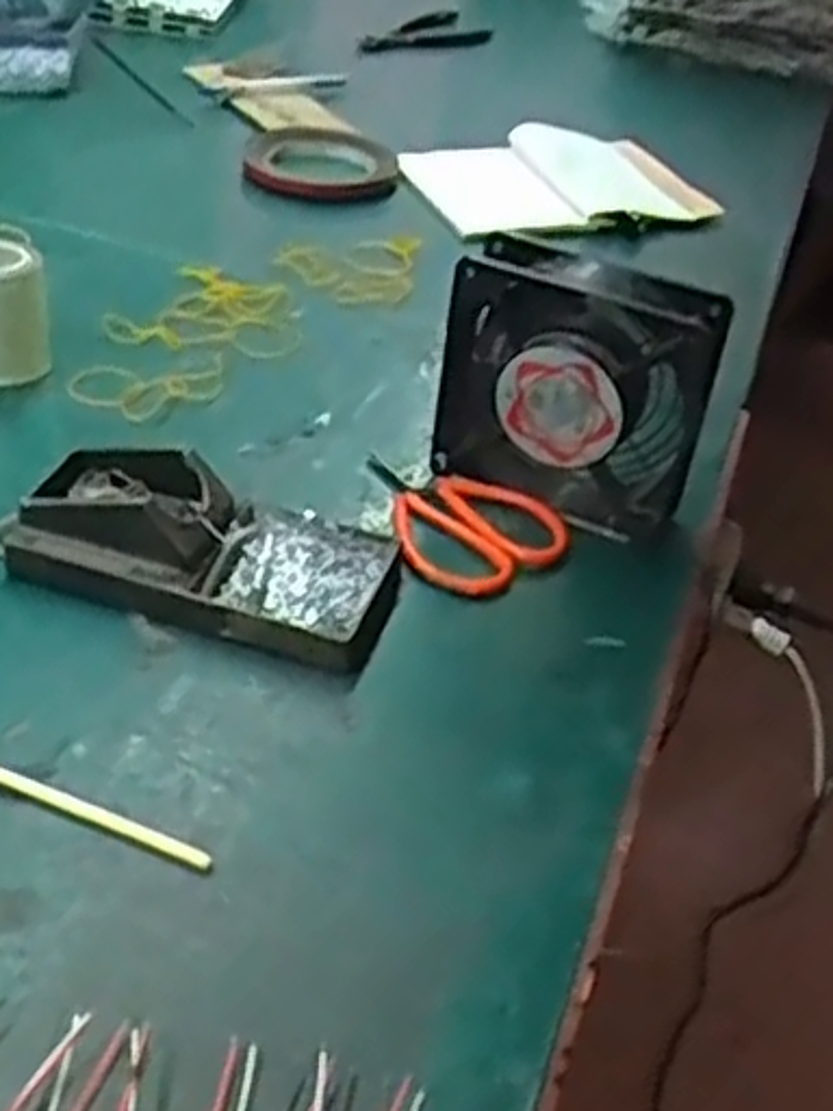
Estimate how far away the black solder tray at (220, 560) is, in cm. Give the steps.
Endpoints: (24, 497), (394, 608)
Physical span ≈ 16.8 cm
Span in the image = √((394 - 24)² + (608 - 497)²) = 386 px
Focal length ≈ 1300 px
Distance = focal length × physical span / span in the image = 1300 × 16.8 / 386 = 56.6 cm
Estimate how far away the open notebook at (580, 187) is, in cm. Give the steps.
Endpoints: (397, 159), (722, 214)
Physical span ≈ 23.9 cm
Span in the image = √((722 - 397)² + (214 - 159)²) = 330 px
Distance = focal length × physical span / span in the image = 1300 × 23.9 / 330 = 94.2 cm
